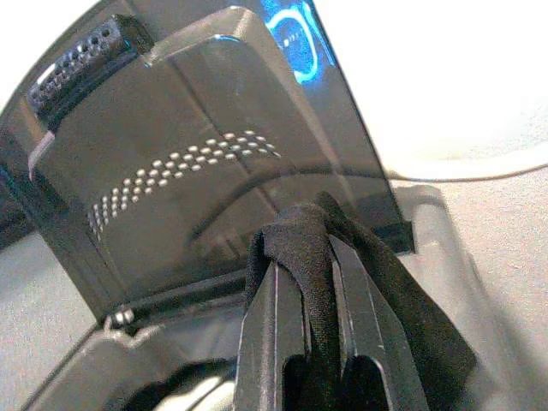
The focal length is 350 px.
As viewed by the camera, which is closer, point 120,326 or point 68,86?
point 68,86

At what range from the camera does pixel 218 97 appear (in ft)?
0.949

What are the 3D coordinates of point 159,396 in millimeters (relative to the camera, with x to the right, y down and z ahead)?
(-156, 266, 470)

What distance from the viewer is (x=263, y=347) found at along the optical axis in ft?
0.216

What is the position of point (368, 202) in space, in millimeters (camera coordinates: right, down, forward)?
(78, 1, 289)

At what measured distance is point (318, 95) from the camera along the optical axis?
25.7cm

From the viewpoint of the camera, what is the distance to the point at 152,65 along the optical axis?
0.939ft

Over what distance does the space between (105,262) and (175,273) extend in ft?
0.333

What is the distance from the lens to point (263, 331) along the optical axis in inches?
2.69

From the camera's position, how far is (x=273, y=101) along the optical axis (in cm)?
27.3

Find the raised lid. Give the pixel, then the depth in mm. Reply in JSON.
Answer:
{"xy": [215, 171], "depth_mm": 340}

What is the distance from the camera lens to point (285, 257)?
0.271ft

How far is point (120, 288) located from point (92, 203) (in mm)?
137

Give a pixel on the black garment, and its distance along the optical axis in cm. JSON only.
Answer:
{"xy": [304, 248], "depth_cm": 8.4}

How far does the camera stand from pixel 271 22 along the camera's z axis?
0.243 meters

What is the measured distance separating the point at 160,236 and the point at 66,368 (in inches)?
8.53

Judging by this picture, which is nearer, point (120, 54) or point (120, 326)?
point (120, 54)

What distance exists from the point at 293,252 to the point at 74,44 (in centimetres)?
30.7
